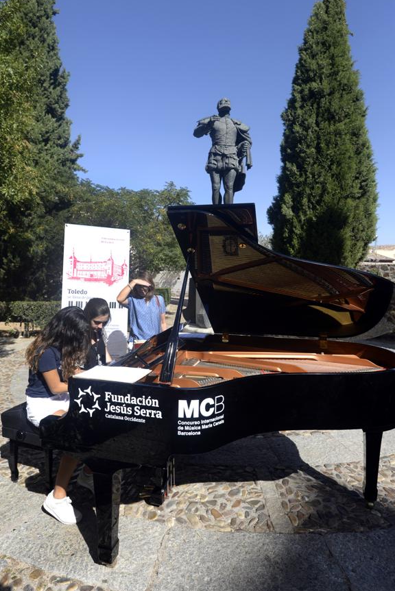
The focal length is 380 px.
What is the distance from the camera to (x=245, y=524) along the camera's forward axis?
8.48ft

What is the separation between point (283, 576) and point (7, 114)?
663 centimetres

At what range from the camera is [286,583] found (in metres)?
2.05

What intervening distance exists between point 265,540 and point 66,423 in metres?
1.47

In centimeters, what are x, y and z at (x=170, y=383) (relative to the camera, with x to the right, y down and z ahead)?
(-17, 55, 234)

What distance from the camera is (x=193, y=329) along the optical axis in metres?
7.95

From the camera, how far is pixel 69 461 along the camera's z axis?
2545 mm

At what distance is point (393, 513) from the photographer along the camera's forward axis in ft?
9.03

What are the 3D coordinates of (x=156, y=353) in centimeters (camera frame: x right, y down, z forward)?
(-38, 53, 346)

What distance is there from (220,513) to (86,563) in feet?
3.17

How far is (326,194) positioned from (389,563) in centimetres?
1232

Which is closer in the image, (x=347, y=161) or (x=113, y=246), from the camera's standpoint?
(x=113, y=246)

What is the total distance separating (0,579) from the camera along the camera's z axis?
6.74ft

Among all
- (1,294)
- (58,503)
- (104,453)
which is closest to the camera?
(104,453)

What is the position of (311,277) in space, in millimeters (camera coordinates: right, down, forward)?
(970, -151, 3226)

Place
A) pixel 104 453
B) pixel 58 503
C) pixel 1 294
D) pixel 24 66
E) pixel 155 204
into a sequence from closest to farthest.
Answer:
pixel 104 453
pixel 58 503
pixel 24 66
pixel 1 294
pixel 155 204

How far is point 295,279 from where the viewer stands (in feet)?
10.8

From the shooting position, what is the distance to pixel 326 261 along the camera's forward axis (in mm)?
13063

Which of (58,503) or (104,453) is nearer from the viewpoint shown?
(104,453)

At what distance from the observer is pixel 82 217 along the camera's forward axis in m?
13.6

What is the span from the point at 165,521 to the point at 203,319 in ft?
21.1

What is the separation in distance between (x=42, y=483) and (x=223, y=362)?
1.81 meters

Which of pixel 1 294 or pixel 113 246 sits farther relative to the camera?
pixel 1 294
